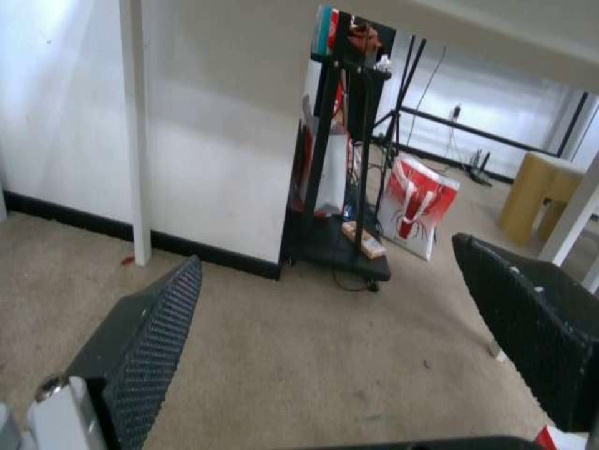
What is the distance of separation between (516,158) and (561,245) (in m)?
2.564

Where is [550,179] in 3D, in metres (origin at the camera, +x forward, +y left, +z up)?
(1.705, -1.426, 0.219)

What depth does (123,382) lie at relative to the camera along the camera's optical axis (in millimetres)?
69

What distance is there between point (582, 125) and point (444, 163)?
1153mm

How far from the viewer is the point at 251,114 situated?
842 millimetres

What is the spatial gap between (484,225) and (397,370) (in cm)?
143.8

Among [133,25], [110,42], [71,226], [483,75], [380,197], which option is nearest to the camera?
[133,25]

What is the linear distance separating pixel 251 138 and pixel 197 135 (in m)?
0.157

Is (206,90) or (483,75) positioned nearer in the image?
(206,90)

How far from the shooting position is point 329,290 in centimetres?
105.6

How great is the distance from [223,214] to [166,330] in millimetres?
890

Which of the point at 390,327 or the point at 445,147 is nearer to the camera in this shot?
the point at 390,327

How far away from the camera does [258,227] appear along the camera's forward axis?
966 millimetres

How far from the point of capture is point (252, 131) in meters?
0.859

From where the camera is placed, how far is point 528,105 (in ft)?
9.034

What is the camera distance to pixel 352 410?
29.11 inches

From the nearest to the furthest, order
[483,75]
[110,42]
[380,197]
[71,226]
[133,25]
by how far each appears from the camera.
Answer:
1. [133,25]
2. [110,42]
3. [71,226]
4. [380,197]
5. [483,75]

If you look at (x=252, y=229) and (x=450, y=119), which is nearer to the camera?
(x=252, y=229)

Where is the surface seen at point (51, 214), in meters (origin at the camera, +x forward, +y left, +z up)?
(0.971, 0.810, 0.040)

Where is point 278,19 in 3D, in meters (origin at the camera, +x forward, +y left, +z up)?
(0.758, 0.054, 0.399)

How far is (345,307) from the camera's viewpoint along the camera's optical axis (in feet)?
3.316

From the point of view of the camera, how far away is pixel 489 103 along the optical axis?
2754 mm

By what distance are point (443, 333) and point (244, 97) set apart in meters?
0.868
